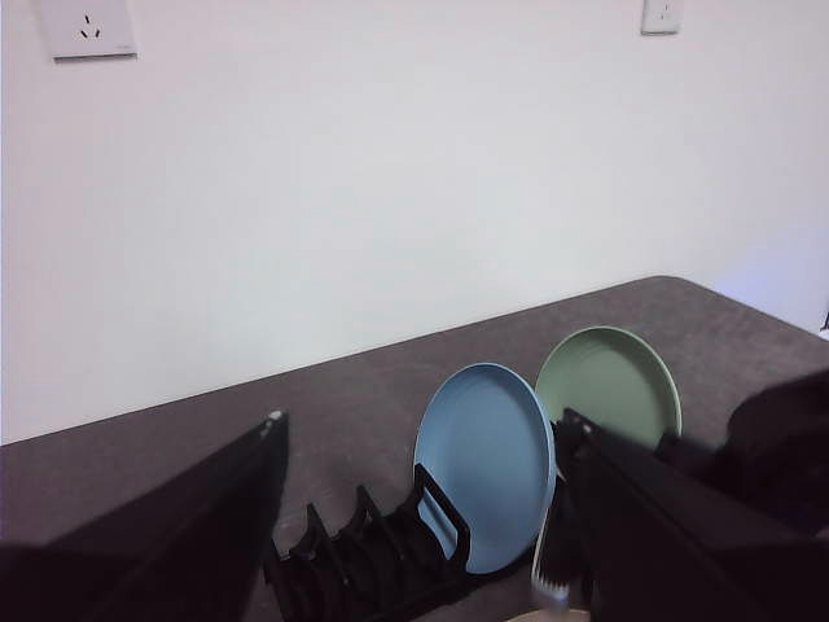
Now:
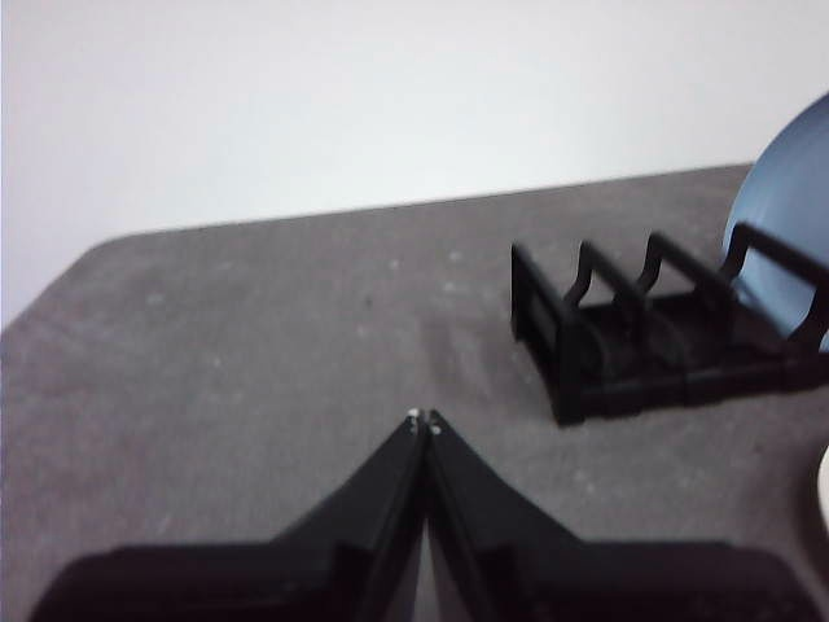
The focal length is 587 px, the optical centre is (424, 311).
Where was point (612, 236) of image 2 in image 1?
[347, 434]
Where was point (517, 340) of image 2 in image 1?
[267, 582]
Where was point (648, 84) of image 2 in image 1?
[367, 288]
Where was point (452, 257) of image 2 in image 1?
hidden
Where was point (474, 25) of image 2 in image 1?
[216, 262]
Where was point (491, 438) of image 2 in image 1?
out of view
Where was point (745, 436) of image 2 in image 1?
out of view
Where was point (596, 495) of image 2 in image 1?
out of view
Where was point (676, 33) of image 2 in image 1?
[383, 252]
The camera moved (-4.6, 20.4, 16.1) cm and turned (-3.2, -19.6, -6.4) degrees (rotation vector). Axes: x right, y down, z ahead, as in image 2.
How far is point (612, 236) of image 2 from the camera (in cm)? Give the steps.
Match in image 1: (347, 434)
Lens distortion: small
Without the rotation = (347, 434) rotated by (3.2, 19.6, 6.4) degrees = (538, 403)
Shift in y = 403 - 236 = 167 px
Pixels from centre = 403 - 311 = 92 px
Depth = (focal length × move down - pixels from centre × move ahead) / shift = (587 × 20.4 - 92 × 16.1) / 167 = (11974.8 - 1481.2) / 167 = 10493.6 / 167 = 62.8 cm
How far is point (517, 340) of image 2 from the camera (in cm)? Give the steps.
Match in image 1: (267, 582)
Lens distortion: small
Without the rotation = (267, 582) rotated by (3.2, 19.6, 6.4) degrees = (447, 527)
Shift in y = 527 - 340 = 187 px
Pixels from centre = 527 - 311 = 216 px
Depth = (focal length × move down - pixels from centre × move ahead) / shift = (587 × 20.4 - 216 × 16.1) / 187 = (11974.8 - 3477.6) / 187 = 8497.2 / 187 = 45.4 cm
